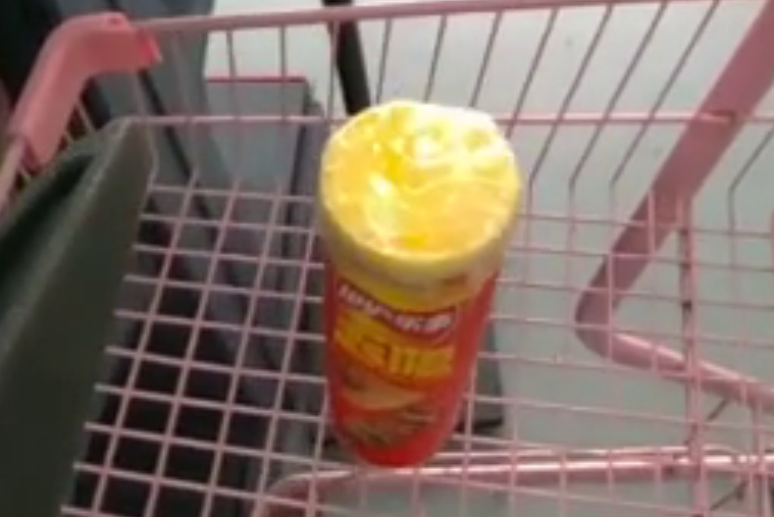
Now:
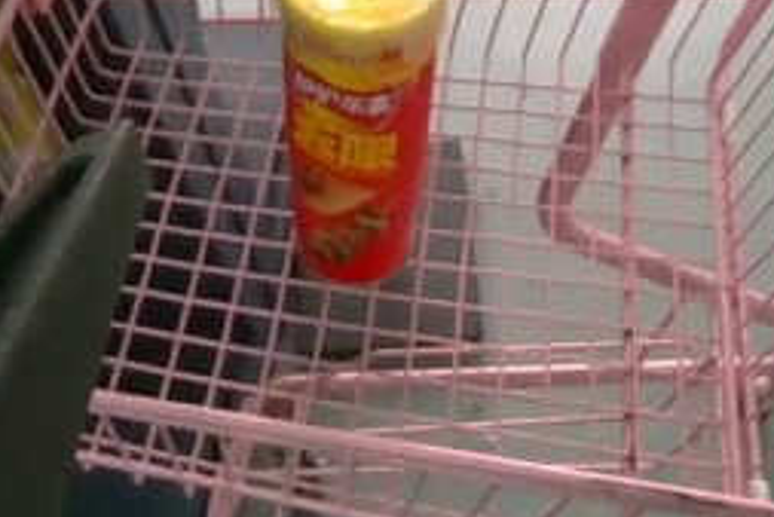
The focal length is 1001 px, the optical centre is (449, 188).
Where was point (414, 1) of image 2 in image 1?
[484, 221]
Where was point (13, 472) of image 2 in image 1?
on the gripper
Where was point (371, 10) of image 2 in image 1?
[434, 236]
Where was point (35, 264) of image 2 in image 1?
on the gripper
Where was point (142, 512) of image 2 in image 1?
out of view
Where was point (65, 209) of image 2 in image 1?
on the gripper
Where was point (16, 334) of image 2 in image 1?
on the gripper
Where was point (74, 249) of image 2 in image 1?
on the gripper
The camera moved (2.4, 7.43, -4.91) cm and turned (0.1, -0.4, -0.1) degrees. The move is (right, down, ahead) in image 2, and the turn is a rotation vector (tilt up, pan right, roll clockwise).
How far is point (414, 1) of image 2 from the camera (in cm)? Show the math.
In image 1: (484, 221)
Lens distortion: small
Corrected for the turn = (484, 221) rotated by (-0.1, 0.4, 0.1) degrees = (491, 223)
Disparity in y = 223 - 1 = 222 px
Pixels from centre = 223 - 188 = 35 px
Depth = (focal length * move down - pixels from centre * move ahead) / disparity = (1001 * 7.43 - 35 * (-4.91)) / 222 = (7437.43 - (-171.85)) / 222 = 7609.28 / 222 = 34.3 cm
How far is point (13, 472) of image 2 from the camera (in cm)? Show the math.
In image 1: it moves with the camera, so can't triangulate
Depth ≈ 8.6 cm
